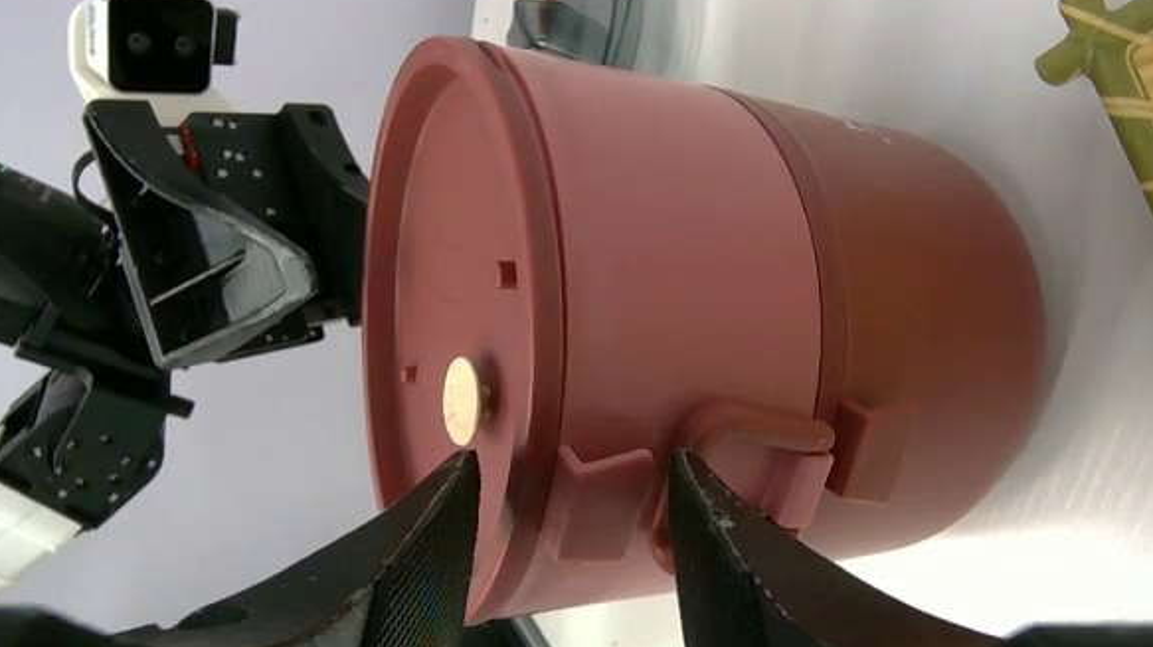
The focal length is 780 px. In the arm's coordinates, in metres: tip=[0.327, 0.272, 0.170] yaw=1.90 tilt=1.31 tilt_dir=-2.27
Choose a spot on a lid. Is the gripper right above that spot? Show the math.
Lid: pixel (463, 276)
Where the gripper would land: (569, 461)
Offset right in the image: about -0.045 m
Offset up in the image: about 0.044 m
Image right, in the arm's axes = (cos(yaw), sin(yaw)) = (cos(1.90), sin(1.90)) = (-0.323, 0.946)
Image up, in the arm's axes = (-sin(yaw), cos(yaw)) = (-0.946, -0.323)
Move = offset right * image right + offset up * image up = -0.045 * (-0.323, 0.946) + 0.044 * (-0.946, -0.323) = (-0.027, -0.057) m
New position = tip + move = (0.327, 0.272) + (-0.027, -0.057) = (0.300, 0.215) m
Distance to move = sqrt((-0.027)^2 + (-0.057)^2) = 0.063 m
Lined up (within 0.02 m)? 0.063 >= 0.02, so no
